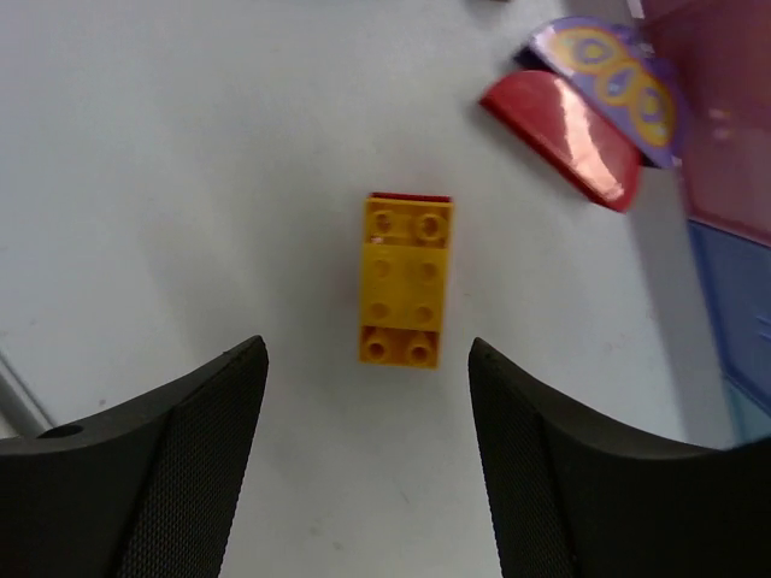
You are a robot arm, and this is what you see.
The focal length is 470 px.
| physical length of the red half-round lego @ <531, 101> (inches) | 2.3 |
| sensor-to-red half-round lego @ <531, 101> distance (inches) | 6.1 |
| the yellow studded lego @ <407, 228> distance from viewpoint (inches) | 6.5 |
